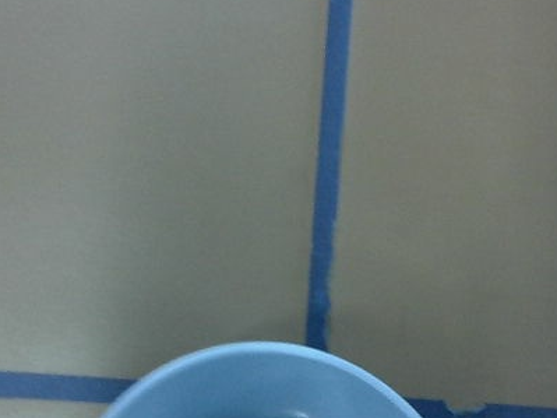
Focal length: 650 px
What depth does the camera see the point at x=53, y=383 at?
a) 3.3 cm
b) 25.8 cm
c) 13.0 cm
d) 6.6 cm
b
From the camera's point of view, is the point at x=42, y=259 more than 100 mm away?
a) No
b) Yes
b
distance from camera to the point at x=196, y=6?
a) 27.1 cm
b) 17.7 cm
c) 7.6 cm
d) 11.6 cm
a
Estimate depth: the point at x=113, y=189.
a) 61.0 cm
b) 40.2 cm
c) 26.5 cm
c
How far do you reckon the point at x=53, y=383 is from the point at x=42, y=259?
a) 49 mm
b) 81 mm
a
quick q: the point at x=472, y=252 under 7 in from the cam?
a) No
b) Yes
a
